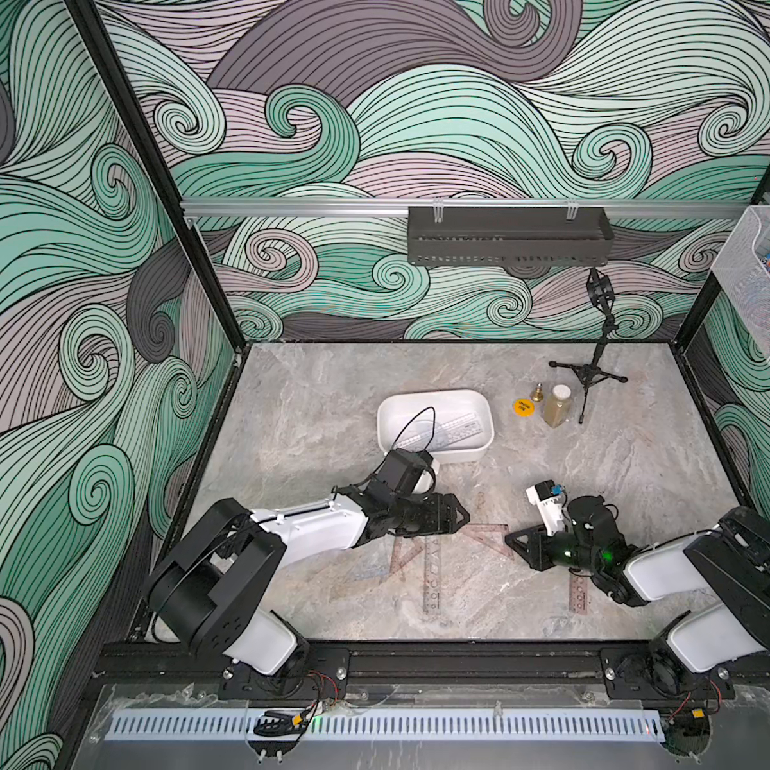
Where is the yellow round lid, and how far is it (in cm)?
(521, 407), 109.9 cm
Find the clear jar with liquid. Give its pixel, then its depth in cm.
(557, 408), 100.7 cm
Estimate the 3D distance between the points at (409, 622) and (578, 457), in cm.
48.2
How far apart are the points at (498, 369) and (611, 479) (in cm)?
37.1
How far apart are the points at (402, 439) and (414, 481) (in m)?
0.295
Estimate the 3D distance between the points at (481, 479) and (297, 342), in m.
0.637
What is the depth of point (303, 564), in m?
0.866
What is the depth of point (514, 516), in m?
0.928
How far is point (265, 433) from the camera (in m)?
1.055
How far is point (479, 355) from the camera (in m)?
1.214
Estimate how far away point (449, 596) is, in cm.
82.9
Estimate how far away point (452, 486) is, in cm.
97.1
